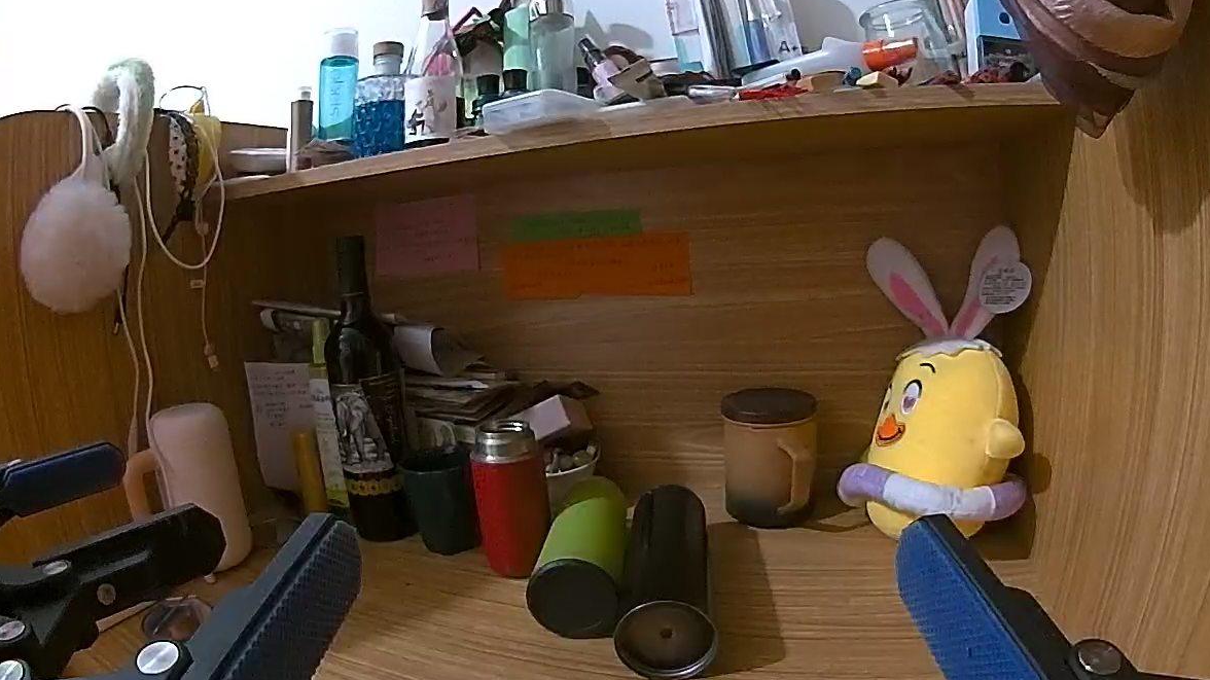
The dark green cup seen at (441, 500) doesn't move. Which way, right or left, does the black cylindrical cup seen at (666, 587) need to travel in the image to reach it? Left.
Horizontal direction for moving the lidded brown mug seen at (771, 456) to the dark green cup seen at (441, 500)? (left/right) Left.
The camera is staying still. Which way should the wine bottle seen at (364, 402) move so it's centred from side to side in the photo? Right.
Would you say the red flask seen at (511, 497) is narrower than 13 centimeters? Yes.
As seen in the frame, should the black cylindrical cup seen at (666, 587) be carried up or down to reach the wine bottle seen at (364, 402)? Up.
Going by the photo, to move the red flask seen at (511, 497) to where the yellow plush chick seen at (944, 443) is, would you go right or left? Right.
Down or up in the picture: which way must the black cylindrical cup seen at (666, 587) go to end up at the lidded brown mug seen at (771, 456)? Up.
